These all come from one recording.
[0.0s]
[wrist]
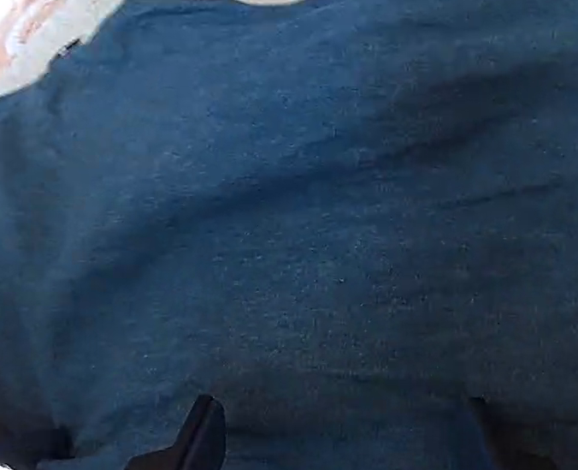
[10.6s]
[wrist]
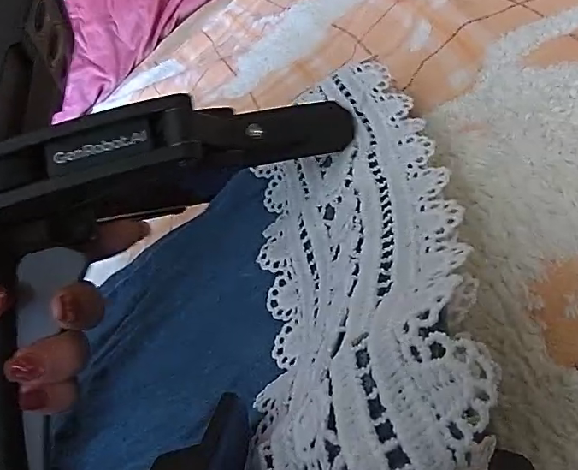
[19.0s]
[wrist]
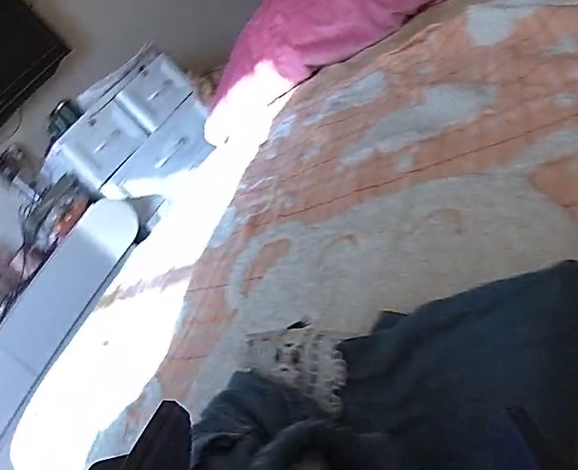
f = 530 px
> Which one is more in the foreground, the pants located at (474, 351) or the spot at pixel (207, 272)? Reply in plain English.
The pants located at (474, 351).
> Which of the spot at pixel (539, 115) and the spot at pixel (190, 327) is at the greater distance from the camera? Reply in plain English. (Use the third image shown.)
The more distant is the spot at pixel (190, 327).
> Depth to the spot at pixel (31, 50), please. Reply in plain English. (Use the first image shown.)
38.7 cm or so.
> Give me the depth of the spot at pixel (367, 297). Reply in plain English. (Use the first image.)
Depth: 12.7 cm.
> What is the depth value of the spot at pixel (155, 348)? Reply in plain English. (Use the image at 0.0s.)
Looks like 15.2 cm.
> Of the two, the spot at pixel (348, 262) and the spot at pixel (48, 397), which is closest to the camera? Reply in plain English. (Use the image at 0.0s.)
It looks like the spot at pixel (348, 262) is nearer.
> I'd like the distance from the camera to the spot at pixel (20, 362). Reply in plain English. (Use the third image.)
Depth: 133.9 cm.
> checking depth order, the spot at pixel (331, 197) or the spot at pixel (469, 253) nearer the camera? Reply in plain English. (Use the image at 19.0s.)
The spot at pixel (469, 253) is closer to the camera.
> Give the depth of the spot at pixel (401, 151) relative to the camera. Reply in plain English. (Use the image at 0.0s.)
It's about 13.8 cm away.
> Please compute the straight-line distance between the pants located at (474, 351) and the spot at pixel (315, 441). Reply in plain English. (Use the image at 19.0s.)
About 6.3 cm apart.
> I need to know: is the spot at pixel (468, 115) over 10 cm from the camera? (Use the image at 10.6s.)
yes
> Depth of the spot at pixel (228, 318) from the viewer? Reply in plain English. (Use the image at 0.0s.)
Looks like 14.3 cm.
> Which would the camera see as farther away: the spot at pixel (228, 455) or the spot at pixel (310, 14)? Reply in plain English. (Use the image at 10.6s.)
That would be the spot at pixel (310, 14).
